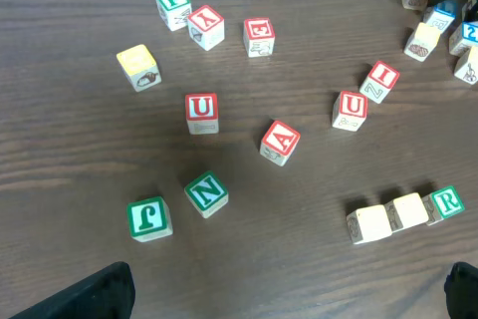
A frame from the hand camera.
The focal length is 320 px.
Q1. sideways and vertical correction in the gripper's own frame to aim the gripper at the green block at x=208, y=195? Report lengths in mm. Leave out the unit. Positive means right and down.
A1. (-69, 77)

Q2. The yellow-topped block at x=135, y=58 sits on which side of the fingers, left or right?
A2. left

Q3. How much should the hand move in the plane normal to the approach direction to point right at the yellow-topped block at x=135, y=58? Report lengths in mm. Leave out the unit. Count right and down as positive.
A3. (-152, -28)

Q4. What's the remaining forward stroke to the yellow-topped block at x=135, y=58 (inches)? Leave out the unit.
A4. 10.5

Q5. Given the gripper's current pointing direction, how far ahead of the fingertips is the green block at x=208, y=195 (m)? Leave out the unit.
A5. 0.176

